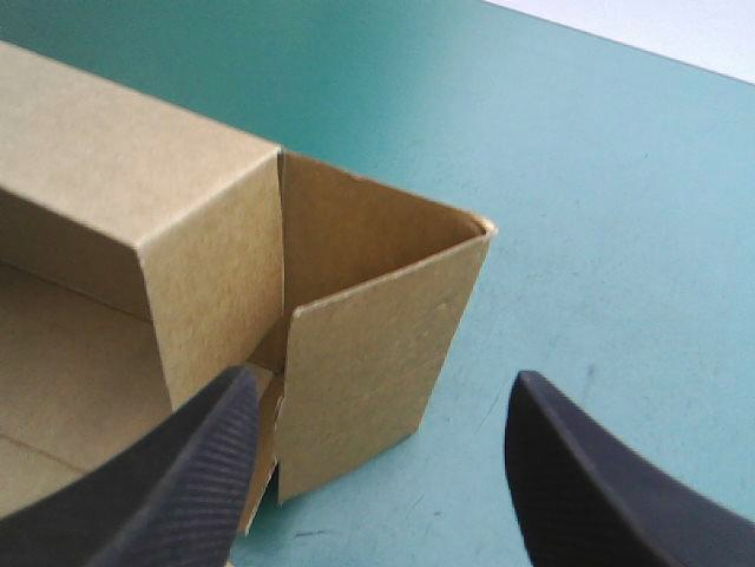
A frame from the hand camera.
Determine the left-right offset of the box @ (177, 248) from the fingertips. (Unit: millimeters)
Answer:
79 millimeters left
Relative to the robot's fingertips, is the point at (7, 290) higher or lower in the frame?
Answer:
Higher
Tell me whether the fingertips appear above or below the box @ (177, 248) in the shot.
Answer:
Below
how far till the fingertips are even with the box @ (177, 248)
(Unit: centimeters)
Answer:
About 11 centimeters
